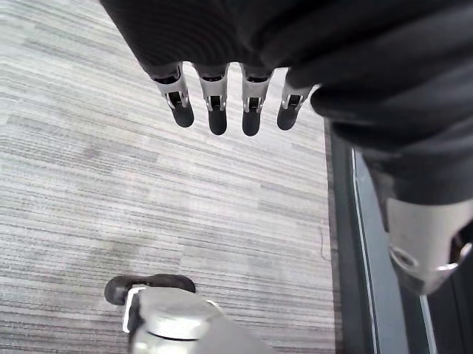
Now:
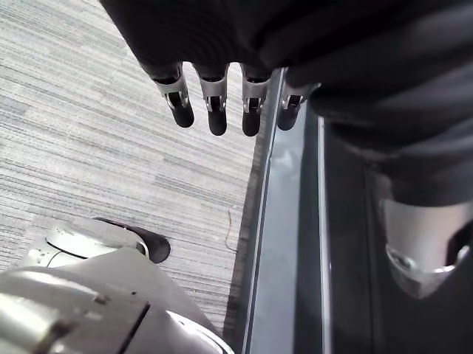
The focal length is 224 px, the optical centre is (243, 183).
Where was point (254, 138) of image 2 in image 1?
[323, 155]
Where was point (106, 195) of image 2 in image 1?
[227, 222]
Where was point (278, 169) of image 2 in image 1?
[364, 186]
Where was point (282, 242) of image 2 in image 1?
[382, 252]
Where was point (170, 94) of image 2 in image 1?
on the gripper
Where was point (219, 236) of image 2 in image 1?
[315, 249]
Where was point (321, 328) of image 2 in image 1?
[425, 322]
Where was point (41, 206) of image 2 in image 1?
[184, 237]
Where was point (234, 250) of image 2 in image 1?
[329, 260]
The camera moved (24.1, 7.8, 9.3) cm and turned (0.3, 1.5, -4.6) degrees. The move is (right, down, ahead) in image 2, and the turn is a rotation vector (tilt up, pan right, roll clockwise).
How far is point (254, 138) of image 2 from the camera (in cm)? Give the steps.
Match in image 1: (323, 155)
Lens distortion: small
Corrected for the turn = (323, 155) rotated by (-0.3, -1.5, 4.6) degrees = (318, 163)
Disparity in x = 318 - 254 = 64 px
Pixels from centre = 318 - 243 = 75 px
Depth = (focal length * move right - pixels from centre * move ahead) / disparity = (224 * 24.1 - 75 * 9.3) / 64 = (5398.4 - 697.5) / 64 = 4700.9 / 64 = 73.5 cm
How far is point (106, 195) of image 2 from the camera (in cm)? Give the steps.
Match in image 1: (227, 222)
Lens distortion: small
Corrected for the turn = (227, 222) rotated by (-0.3, -1.5, 4.6) degrees = (218, 222)
Disparity in x = 218 - 106 = 112 px
Pixels from centre = 218 - 243 = -25 px
Depth = (focal length * move right - pixels from centre * move ahead) / disparity = (224 * 24.1 - (-25) * 9.3) / 112 = (5398.4 - (-232.5)) / 112 = 5630.9 / 112 = 50.3 cm
